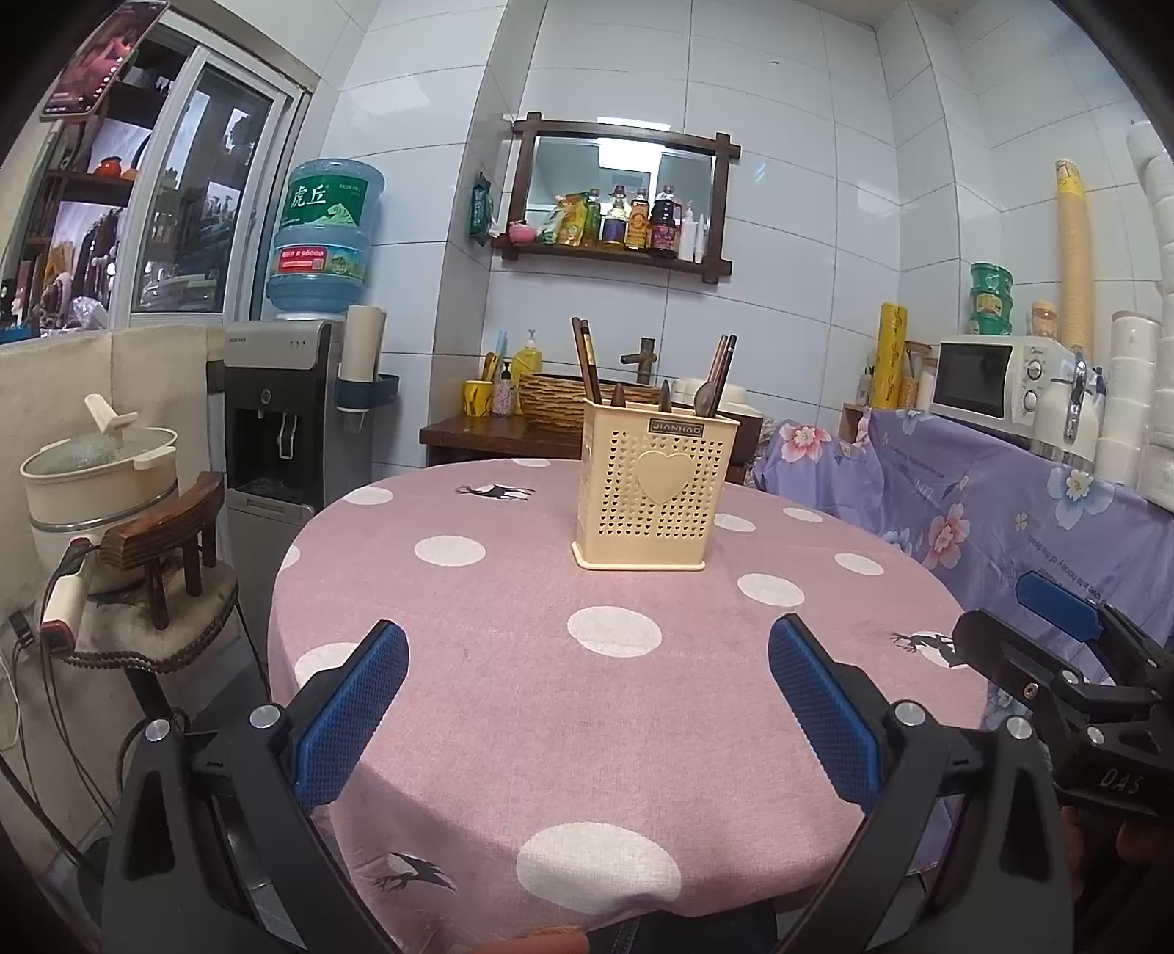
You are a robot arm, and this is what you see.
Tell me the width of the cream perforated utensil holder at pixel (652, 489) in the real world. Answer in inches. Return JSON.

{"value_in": 5}

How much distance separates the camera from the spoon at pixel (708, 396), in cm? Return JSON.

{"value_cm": 45}

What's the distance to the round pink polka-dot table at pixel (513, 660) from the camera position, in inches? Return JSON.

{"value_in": 11}

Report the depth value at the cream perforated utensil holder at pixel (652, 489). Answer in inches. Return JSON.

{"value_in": 16}

